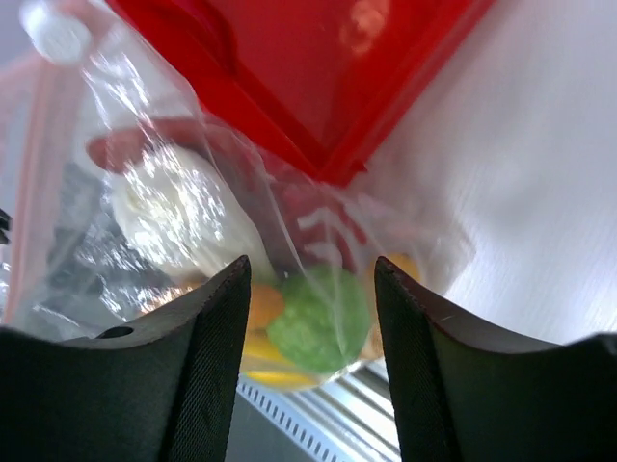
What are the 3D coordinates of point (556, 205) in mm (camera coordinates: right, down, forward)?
(181, -21, 277)

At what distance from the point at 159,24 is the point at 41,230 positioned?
40.4 centimetres

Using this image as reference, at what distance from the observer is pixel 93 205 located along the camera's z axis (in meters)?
0.169

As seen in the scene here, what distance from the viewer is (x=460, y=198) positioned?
315mm

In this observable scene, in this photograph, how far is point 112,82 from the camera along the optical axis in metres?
0.139

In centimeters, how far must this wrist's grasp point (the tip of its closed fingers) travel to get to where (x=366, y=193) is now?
22.5

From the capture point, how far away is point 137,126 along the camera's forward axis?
15.5cm

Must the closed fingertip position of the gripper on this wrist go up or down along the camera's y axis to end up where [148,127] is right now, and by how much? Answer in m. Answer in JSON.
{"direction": "up", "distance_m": 0.061}

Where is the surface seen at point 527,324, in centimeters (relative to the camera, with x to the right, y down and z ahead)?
(17.1, 7.2, 29.8)

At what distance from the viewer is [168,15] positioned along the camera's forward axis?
1.490 feet

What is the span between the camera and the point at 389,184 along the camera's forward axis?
1.138 ft

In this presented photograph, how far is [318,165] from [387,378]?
11.76 inches

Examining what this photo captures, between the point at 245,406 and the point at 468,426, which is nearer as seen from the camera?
the point at 468,426

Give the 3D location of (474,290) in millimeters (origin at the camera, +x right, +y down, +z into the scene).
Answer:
(137, 47, 318)

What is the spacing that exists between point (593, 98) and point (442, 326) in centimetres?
26.3

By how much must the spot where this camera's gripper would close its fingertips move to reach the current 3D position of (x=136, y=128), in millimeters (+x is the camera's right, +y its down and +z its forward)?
(-72, -61, 6)

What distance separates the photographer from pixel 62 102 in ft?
0.436

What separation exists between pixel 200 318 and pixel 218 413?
2.3 centimetres

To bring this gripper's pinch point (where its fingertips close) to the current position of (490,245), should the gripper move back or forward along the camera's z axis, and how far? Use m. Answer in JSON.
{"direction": "forward", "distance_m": 0.157}

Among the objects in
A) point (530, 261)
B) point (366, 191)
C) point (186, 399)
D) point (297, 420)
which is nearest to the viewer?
point (186, 399)

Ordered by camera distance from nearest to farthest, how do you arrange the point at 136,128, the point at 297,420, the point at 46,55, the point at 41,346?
the point at 41,346
the point at 46,55
the point at 136,128
the point at 297,420

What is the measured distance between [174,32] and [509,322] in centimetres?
48.1

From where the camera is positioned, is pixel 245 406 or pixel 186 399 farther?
pixel 245 406

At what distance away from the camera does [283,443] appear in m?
0.466

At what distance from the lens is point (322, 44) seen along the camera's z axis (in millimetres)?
364

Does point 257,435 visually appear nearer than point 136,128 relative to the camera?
No

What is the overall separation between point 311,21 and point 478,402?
15.39 inches
